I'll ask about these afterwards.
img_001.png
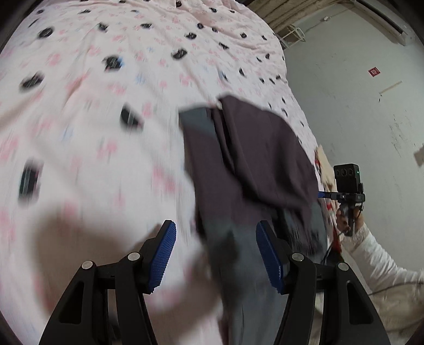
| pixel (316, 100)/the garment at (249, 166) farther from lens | Pixel (316, 100). |
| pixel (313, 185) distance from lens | 0.24 meters. |
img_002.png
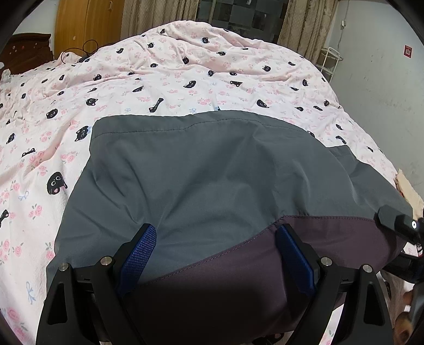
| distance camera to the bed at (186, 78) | 0.40 meters. |
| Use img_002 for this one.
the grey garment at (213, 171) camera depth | 0.12 meters. |
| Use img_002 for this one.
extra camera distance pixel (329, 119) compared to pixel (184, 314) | 0.31 meters. |
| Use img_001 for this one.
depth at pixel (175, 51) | 0.25 meters. |
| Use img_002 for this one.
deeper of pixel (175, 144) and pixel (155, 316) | Pixel (175, 144). |
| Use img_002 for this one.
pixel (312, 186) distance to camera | 0.11 meters. |
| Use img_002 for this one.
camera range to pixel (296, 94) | 0.46 meters. |
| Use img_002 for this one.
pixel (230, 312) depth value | 0.07 meters. |
